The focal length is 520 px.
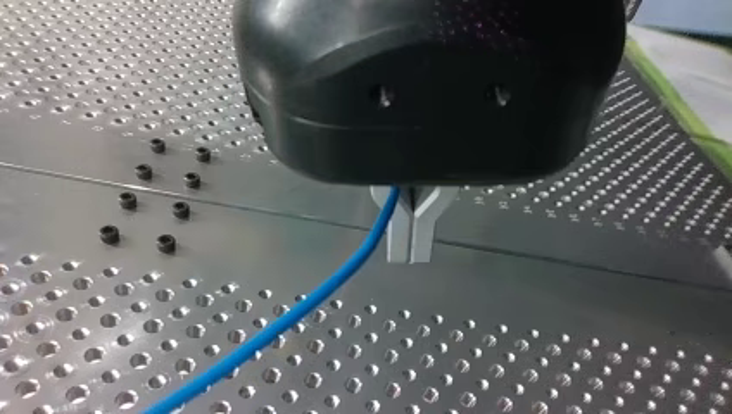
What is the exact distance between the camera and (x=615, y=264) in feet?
1.266

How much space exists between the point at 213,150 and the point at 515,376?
0.821 ft

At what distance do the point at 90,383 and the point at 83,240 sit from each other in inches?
3.54

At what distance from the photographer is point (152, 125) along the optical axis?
38.1cm

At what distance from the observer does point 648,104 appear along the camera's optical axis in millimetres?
649

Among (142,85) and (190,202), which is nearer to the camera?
(190,202)

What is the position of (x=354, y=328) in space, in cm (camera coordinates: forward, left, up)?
(28.6, 0.9, -5.8)

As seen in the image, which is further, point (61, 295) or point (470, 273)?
point (470, 273)

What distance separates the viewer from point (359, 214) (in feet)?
1.180

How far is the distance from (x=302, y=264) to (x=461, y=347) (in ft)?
0.340

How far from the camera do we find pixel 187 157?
361 mm

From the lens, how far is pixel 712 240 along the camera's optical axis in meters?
0.443

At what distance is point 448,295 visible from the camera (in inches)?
12.68

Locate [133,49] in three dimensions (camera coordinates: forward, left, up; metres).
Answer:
(0.454, 0.205, 0.150)

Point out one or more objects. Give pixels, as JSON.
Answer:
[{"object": "blue cable", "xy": [285, 318]}]

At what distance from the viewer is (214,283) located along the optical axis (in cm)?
28.7

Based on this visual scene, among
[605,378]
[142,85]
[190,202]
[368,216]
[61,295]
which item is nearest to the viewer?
[61,295]

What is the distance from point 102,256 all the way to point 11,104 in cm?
16.1
